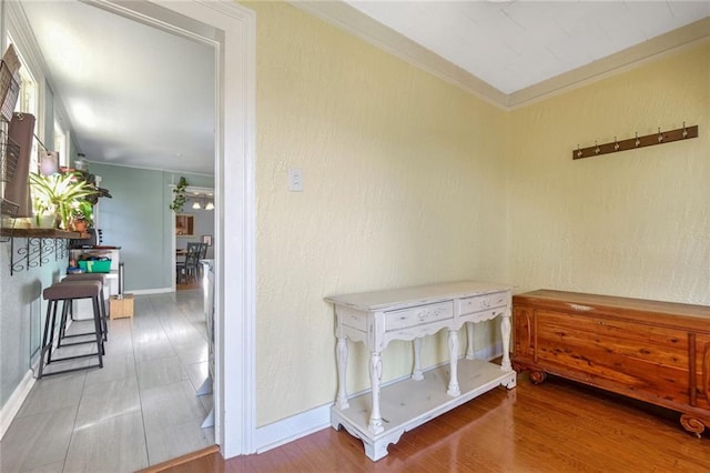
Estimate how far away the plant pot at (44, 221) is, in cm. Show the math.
Endpoints: (33, 220), (55, 220)
True span ≈ 16.3 cm
Span in the image = 55 − 33 = 22 px
Focal length ≈ 320 px
Depth = focal length × true span ÷ span in the image = 320 × 16.3 ÷ 22 = 237.1 cm
